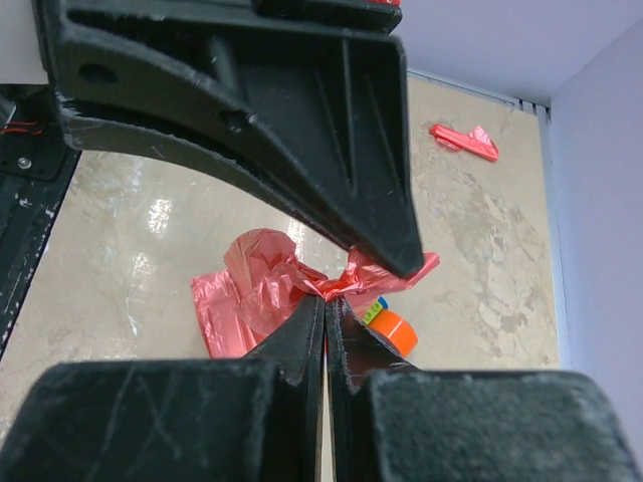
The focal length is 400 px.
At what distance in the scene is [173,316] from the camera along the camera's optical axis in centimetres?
46.8

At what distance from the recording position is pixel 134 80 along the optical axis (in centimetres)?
9.5

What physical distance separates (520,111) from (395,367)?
78.7 centimetres

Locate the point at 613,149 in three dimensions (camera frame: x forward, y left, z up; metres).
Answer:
(0.608, -0.442, 0.153)

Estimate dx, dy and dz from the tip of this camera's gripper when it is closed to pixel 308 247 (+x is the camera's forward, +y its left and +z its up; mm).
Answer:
(388, 26, 17)

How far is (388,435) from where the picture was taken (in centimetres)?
3.0

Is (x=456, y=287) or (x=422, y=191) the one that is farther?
(x=422, y=191)

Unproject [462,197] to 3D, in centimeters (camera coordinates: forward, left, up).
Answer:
(63.0, -21.2, 7.9)

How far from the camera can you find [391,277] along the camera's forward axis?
5.62 inches

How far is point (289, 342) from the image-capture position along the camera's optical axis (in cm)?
9.1

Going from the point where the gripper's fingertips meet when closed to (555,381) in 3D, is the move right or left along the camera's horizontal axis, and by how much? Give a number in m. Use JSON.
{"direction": "right", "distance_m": 0.020}

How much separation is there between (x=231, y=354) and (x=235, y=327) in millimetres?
32

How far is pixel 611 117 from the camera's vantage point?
24.56 inches

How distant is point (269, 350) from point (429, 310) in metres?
0.496

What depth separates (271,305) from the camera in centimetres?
15.0

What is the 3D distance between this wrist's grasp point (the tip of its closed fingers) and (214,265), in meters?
0.378

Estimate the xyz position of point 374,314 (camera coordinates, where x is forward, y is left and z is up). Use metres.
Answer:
(0.493, -0.056, -0.084)

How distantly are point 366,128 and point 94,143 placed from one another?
88 mm

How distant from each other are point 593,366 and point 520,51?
20.88 inches

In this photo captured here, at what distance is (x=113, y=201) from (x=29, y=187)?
93 millimetres

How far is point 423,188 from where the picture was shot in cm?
61.6

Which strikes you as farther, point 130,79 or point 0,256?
point 0,256

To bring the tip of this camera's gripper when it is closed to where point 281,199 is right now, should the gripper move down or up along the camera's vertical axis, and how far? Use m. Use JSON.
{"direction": "up", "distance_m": 0.034}

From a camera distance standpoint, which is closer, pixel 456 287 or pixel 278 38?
pixel 278 38

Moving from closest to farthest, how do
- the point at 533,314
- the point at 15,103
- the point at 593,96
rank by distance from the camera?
the point at 15,103, the point at 533,314, the point at 593,96

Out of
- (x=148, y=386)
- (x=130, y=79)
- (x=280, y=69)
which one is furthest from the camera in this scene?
(x=280, y=69)

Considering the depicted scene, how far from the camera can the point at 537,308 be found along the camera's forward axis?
598mm
